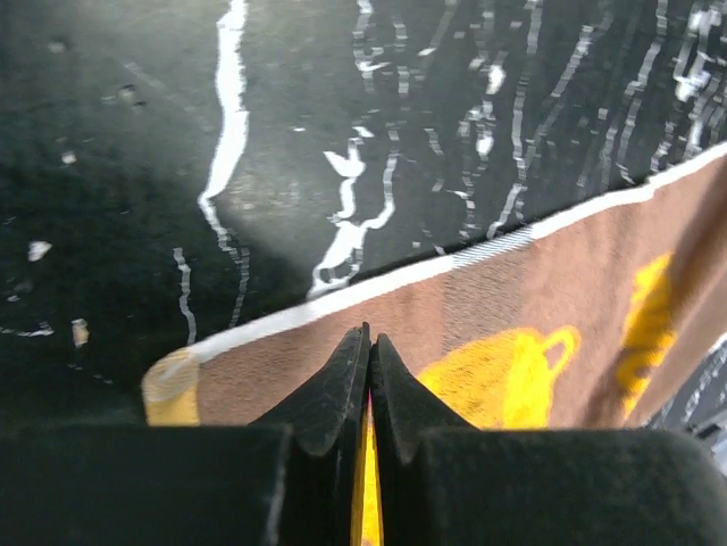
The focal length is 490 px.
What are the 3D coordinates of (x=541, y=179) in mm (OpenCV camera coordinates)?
(73, -39, 201)

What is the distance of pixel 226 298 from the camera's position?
5.69 inches

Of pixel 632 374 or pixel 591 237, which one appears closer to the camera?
pixel 591 237

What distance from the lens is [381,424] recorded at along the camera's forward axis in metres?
0.078

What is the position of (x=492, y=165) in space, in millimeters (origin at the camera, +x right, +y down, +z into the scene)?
(48, -40, 182)

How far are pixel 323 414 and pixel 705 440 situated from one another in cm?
67.4

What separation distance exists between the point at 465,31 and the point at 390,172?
0.159ft

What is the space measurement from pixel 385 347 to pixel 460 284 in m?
0.082

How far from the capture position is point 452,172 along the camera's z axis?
0.564ft

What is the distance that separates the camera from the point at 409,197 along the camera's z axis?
0.166m

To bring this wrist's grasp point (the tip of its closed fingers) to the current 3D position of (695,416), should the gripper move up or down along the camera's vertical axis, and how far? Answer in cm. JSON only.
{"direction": "down", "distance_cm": 13.6}

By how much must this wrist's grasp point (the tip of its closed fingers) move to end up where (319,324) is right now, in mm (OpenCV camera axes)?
(-16, -3, 17)

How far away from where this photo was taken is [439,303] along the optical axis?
19.5cm

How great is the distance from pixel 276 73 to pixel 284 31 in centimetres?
1.0

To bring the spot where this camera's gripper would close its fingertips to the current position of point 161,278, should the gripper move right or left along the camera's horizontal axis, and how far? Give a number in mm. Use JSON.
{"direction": "left", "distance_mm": 55}

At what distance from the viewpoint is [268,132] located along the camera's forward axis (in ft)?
0.427

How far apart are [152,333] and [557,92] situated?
164 millimetres

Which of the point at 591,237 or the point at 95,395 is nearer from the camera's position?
the point at 95,395

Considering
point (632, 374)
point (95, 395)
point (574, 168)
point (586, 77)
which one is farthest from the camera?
point (632, 374)

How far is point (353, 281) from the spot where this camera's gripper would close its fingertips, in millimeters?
27

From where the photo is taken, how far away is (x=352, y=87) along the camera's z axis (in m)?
0.138

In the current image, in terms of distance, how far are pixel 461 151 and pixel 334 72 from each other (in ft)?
0.187

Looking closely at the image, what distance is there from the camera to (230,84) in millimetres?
120

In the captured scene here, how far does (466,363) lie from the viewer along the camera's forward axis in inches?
8.83

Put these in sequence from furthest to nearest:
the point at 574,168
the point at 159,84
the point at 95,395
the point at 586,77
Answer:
the point at 574,168 > the point at 586,77 > the point at 95,395 > the point at 159,84

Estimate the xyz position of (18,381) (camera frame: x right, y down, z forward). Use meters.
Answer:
(-0.085, 0.027, 0.122)
